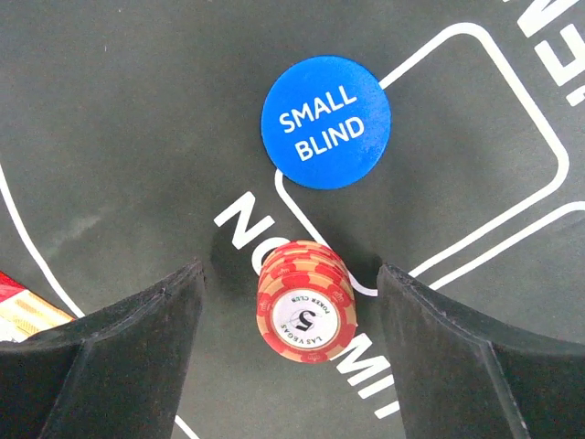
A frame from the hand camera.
How far is the blue small blind disc at [326, 123] from my fingertips? In cm, please. Roughly is fine.
Answer:
About 6 centimeters.
